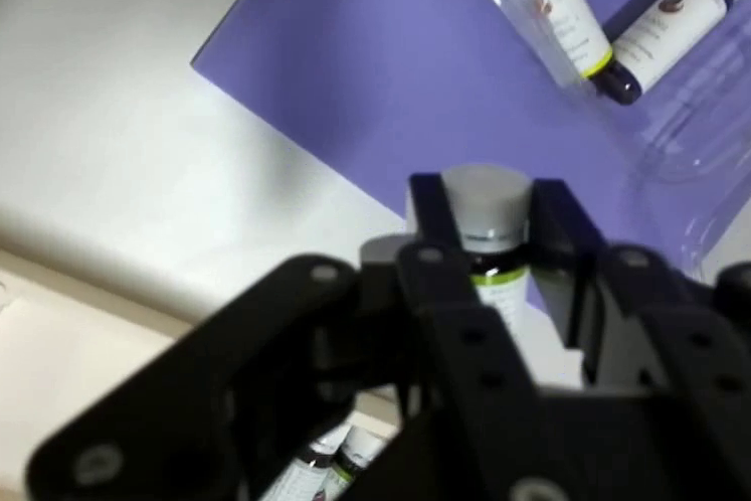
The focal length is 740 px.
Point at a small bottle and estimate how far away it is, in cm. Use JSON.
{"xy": [697, 2], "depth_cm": 30.2}
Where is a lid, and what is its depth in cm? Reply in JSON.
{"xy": [487, 188], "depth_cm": 16.4}
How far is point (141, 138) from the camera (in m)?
0.264
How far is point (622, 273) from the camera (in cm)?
12.3
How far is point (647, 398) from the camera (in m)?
0.096
